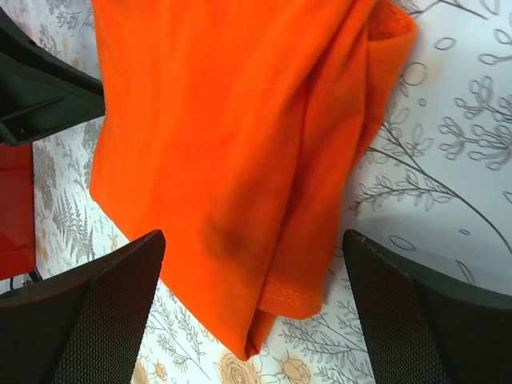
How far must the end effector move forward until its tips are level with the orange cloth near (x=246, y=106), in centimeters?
About 4.0 centimeters.

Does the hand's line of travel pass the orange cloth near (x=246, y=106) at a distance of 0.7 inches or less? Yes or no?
No.

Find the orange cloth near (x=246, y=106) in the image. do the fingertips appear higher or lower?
Lower.

